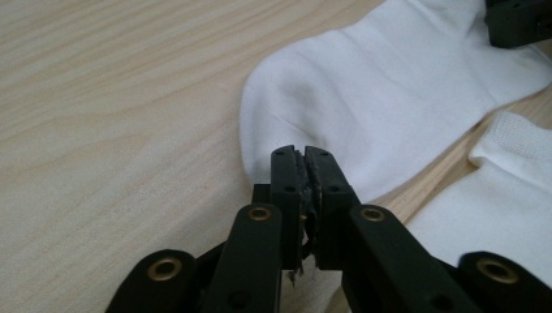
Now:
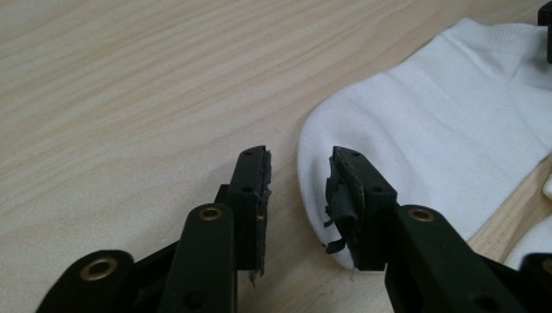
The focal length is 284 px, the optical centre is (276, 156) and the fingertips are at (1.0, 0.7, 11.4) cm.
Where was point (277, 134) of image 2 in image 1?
[223, 93]
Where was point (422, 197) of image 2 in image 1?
[362, 148]
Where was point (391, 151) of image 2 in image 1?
[333, 103]
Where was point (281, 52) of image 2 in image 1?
[232, 15]
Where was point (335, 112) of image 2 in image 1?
[281, 64]
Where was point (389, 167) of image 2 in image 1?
[328, 117]
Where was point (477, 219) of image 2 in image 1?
[415, 165]
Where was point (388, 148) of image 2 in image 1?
[331, 100]
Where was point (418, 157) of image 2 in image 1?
[363, 110]
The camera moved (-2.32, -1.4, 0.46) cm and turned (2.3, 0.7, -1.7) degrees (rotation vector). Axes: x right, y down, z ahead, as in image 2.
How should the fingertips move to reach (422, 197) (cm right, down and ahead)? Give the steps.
Match in image 1: (362, 148)
Lens distortion: small
Without the rotation = (362, 148) rotated by (-2.3, -0.7, 1.7) degrees = (358, 162)
Disparity in x = 358 − 422 = -64 px
Pixels from centre = 358 − 276 = 82 px
Depth = (focal length × move right − pixels from centre × move ahead) / disparity = (284 × (-2.32) − 82 × 0.46) / (-64) = (-658.88 − 37.72) / (-64) = -696.6 / (-64) = 10.9 cm
Right of the camera = (x − centre x) × depth / focal length = (422 − 276) × 10.9 / 284 = 5.6 cm
Down from the camera = (y − centre y) × depth / focal length = (197 − 156) × 10.9 / 284 = 1.6 cm
Offset = (right, down, depth) − fingertips = (5.6, 1.6, 10.9) − (1.0, 0.7, 11.4) = (4.6, 0.9, -0.5) cm
Would the fingertips close on that exact spot? maybe
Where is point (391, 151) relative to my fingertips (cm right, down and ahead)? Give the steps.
Match in image 1: (333, 103)
Lens distortion: small
Without the rotation = (333, 103) rotated by (-2.3, -0.7, 1.7) degrees = (330, 116)
Disparity in x = 330 − 391 = -61 px
Pixels from centre = 330 − 276 = 54 px
Depth = (focal length × move right − pixels from centre × move ahead) / disparity = (284 × (-2.32) − 54 × 0.46) / (-61) = (-658.88 − 24.84) / (-61) = -683.72 / (-61) = 11.2 cm
Right of the camera = (x − centre x) × depth / focal length = (391 − 276) × 11.2 / 284 = 4.5 cm
Down from the camera = (y − centre y) × depth / focal length = (151 − 156) × 11.2 / 284 = -0.2 cm
Offset = (right, down, depth) − fingertips = (4.5, -0.2, 11.2) − (1.0, 0.7, 11.4) = (3.5, -0.9, -0.2) cm
Would the fingertips close on that exact spot? maybe
